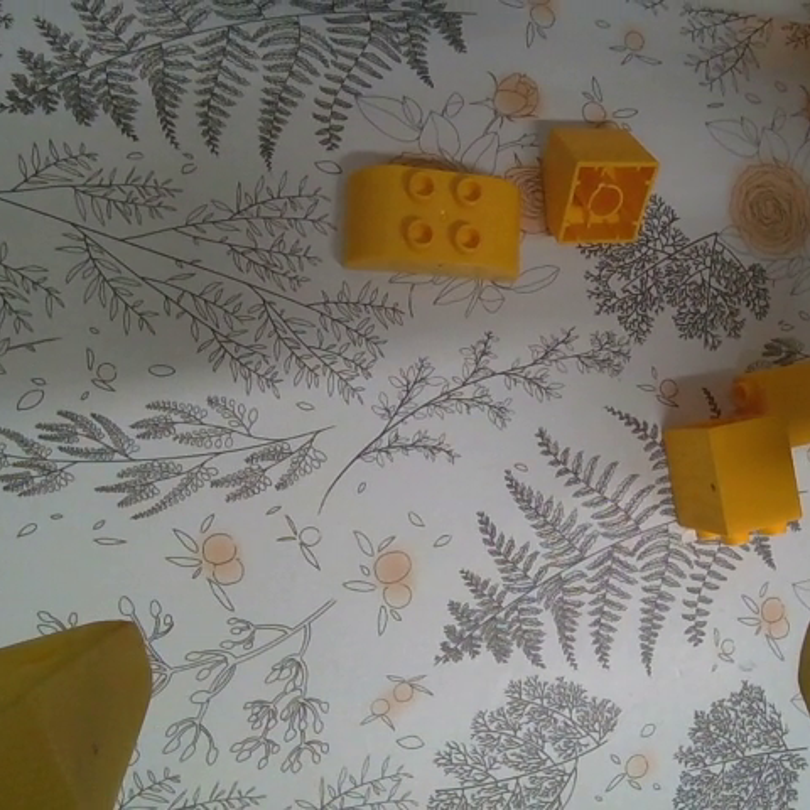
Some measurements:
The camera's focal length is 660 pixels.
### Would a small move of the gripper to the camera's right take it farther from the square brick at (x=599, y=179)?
No.

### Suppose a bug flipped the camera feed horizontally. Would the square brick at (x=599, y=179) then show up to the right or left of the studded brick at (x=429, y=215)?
Left.

